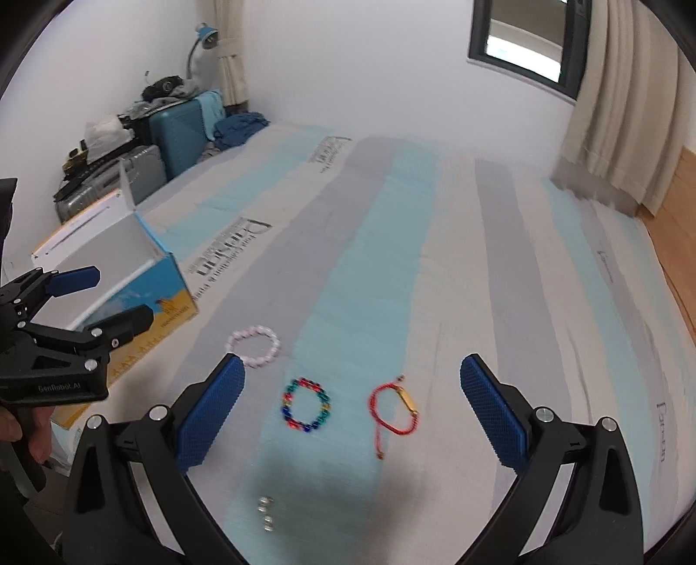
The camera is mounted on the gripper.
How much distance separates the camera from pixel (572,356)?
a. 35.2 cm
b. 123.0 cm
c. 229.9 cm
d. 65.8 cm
a
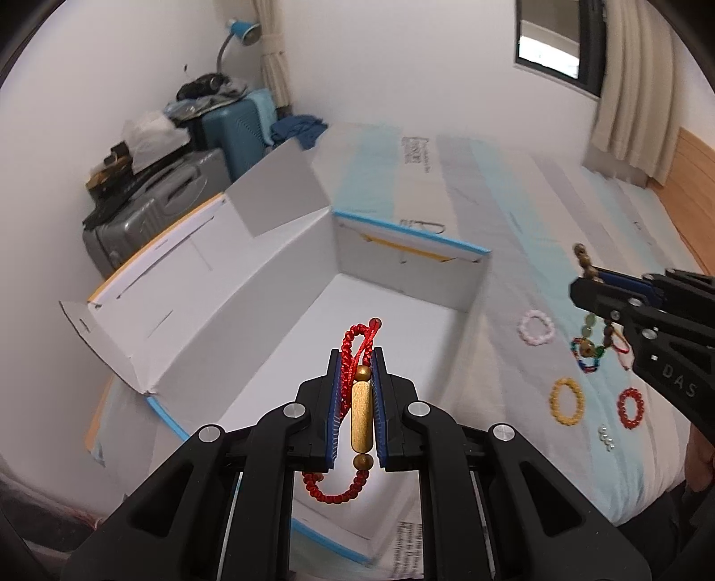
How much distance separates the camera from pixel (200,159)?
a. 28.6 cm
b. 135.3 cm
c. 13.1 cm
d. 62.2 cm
d
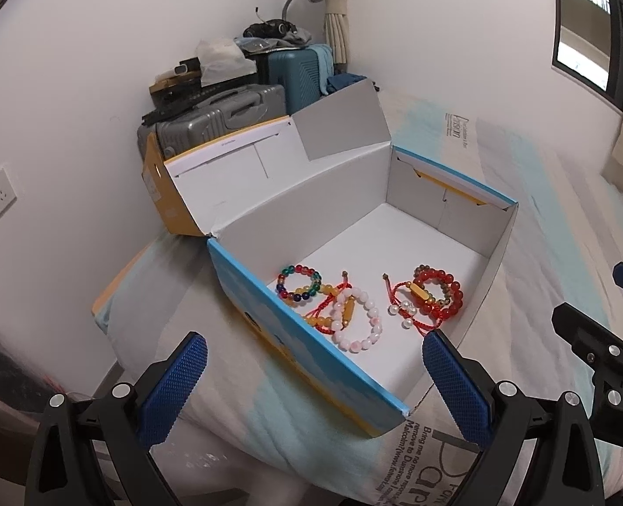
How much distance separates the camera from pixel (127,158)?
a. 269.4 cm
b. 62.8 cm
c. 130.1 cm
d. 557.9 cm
b
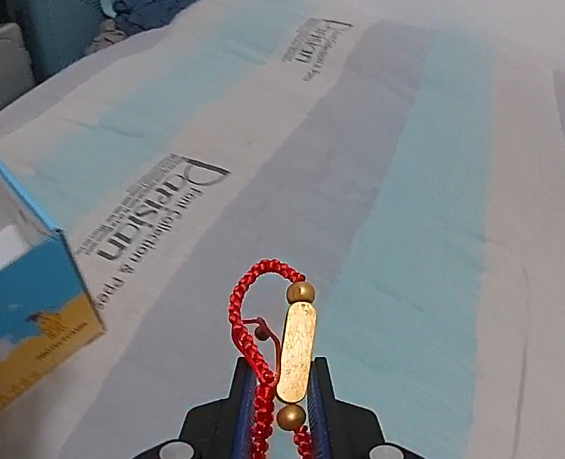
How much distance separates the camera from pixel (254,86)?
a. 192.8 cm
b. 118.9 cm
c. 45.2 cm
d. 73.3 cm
d
